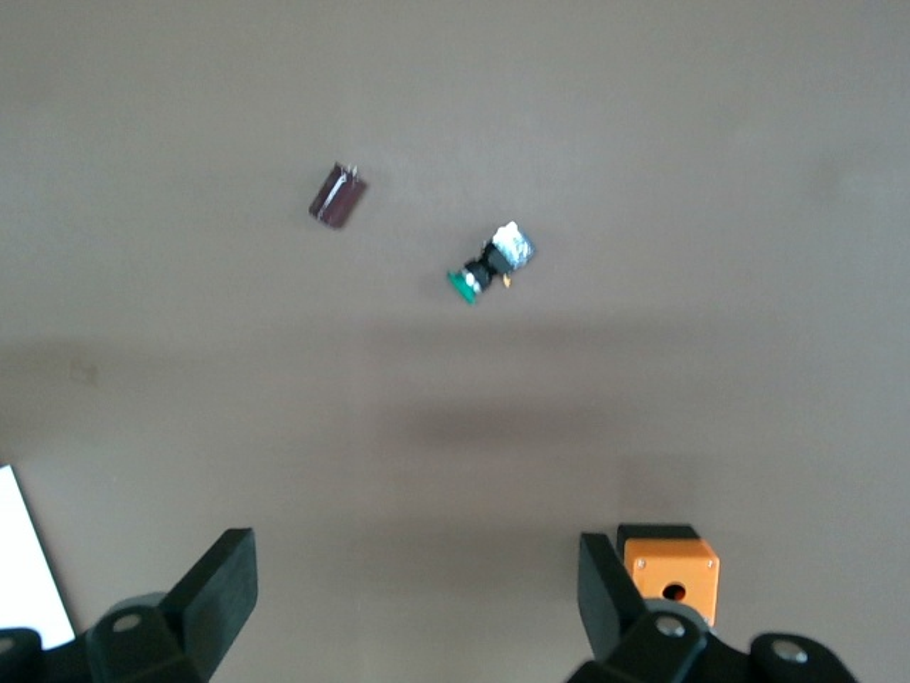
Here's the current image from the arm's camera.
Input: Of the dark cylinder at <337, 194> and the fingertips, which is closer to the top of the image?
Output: the dark cylinder at <337, 194>
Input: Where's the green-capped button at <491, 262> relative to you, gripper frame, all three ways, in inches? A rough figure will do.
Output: right 2 / up 4 / forward 13
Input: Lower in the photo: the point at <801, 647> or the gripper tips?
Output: the point at <801, 647>
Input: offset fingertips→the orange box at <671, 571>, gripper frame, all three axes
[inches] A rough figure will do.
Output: right 8 / down 7 / forward 12
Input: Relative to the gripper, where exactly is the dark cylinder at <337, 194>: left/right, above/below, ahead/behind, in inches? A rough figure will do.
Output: left 4 / up 6 / forward 14
